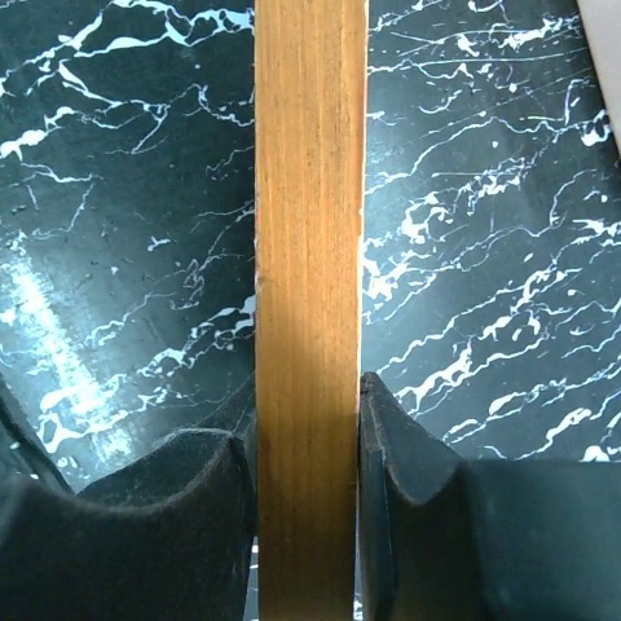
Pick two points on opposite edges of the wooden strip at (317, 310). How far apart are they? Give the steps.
True span ~ 2.1 cm
Edges: (256, 310), (359, 310)
Span in the image = 359 - 256 = 103 px
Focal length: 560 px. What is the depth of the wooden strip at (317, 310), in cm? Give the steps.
Distance = focal length * true span / span in the image = 560 * 2.1 / 103 = 11.4 cm
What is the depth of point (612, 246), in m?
0.522
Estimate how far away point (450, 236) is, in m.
0.466
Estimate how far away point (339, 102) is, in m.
0.109
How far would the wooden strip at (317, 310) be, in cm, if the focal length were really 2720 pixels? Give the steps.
Distance = focal length * true span / span in the image = 2720 * 2.1 / 103 = 55.5 cm
